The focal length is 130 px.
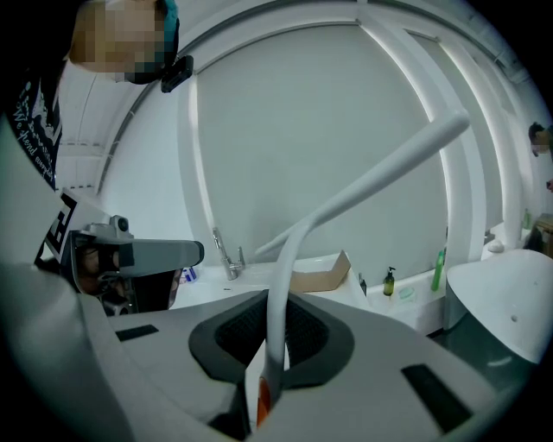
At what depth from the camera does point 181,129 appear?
2.049 feet

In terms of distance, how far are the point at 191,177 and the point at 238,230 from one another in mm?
461

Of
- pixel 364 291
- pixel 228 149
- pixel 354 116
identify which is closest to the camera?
pixel 354 116

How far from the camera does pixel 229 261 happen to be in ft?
1.837

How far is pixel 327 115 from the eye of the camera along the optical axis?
1.790 ft

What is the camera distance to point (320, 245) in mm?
705

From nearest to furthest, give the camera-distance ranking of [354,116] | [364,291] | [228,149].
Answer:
[354,116]
[364,291]
[228,149]

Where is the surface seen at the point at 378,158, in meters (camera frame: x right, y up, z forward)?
(0.515, 0.324, 0.525)

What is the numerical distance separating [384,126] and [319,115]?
0.357m

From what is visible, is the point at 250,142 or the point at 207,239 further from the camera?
the point at 207,239

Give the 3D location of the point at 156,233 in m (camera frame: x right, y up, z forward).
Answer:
(-0.912, -0.087, 0.775)

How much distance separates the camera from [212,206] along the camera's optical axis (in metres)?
0.815

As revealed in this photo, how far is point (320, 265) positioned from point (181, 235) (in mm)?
788

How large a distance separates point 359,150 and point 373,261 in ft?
2.002

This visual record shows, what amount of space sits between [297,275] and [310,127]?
72.3 centimetres

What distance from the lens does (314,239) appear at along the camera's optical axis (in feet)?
2.313

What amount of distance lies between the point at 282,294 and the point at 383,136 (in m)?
0.835

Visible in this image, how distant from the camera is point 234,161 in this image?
0.724m

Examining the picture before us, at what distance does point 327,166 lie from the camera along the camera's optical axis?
24.00 inches

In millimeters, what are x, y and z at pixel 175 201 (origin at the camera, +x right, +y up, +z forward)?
(-612, 123, 664)

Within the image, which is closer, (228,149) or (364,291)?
(364,291)

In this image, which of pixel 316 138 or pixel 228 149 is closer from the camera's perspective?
pixel 316 138

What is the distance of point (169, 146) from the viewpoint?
24.52 inches
